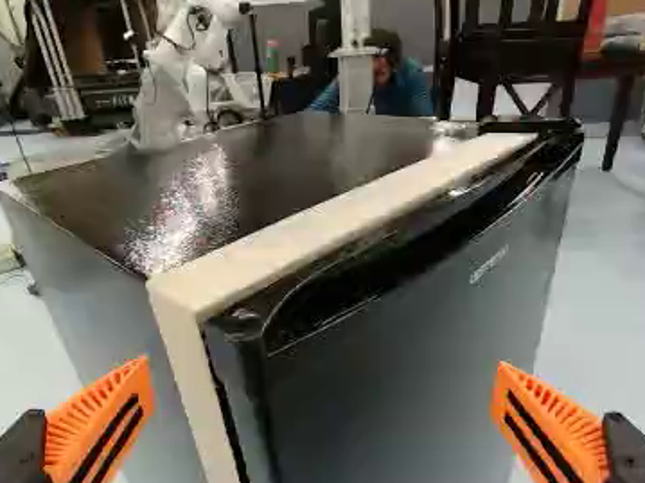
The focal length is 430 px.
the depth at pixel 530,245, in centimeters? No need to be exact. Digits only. 43
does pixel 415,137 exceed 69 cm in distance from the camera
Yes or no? no
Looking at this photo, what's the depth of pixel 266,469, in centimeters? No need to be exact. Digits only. 22
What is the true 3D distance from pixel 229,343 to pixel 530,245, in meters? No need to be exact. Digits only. 0.35
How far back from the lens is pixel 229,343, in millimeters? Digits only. 188
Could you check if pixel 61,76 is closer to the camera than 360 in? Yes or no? yes
